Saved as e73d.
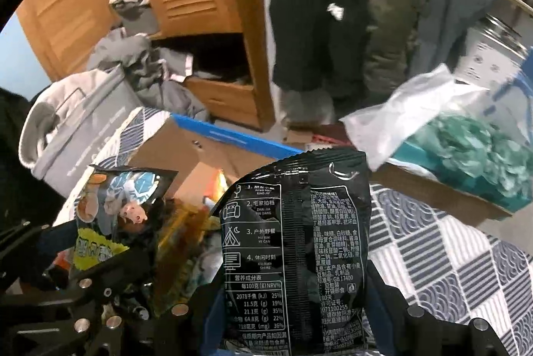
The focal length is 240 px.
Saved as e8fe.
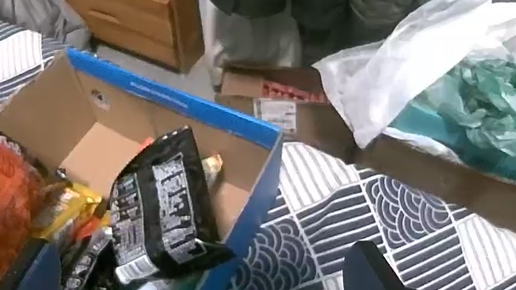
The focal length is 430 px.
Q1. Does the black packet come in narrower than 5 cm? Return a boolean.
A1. false

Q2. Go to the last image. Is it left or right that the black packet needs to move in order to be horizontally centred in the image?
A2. right

